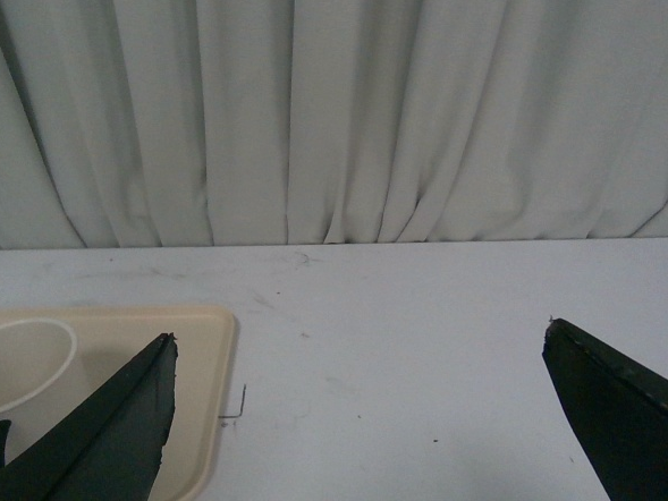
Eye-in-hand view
the plate at (197, 400) side-to-side offset relative to the gripper: left 0.104 m
forward reach from the gripper tips to the plate at (197, 400): 0.196 m
Cam view up-or-down from the gripper's centerline for the plate at (197, 400): down
